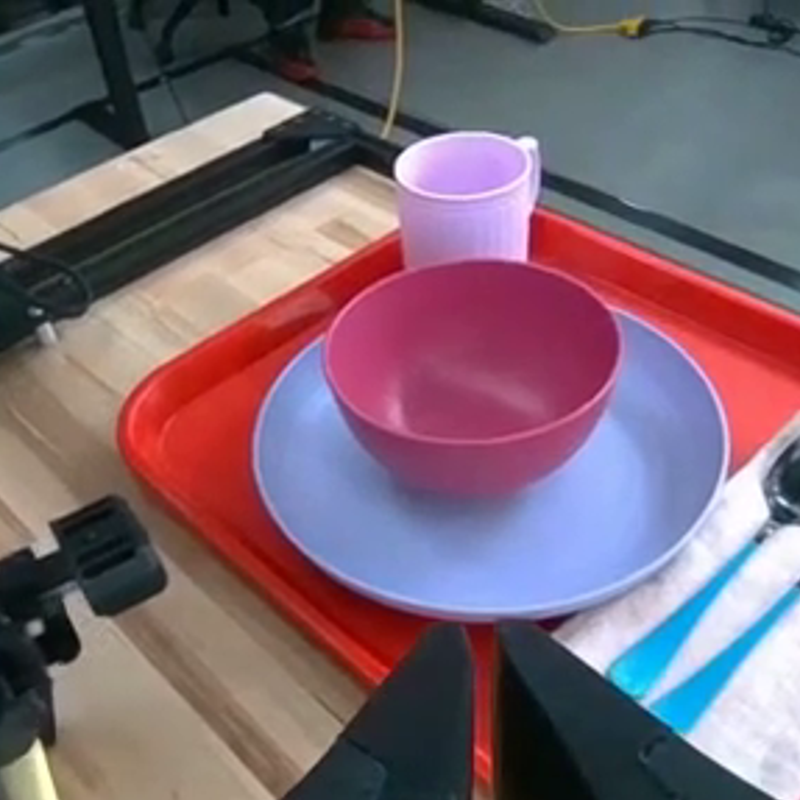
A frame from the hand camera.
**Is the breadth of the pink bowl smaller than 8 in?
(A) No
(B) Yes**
B

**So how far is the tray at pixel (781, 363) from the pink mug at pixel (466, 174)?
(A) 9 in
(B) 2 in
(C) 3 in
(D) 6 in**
A

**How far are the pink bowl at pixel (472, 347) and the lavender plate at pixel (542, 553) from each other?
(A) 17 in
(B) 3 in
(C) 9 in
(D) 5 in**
D

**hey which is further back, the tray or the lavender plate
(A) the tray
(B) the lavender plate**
A

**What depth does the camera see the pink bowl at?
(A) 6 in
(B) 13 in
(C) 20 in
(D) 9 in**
C

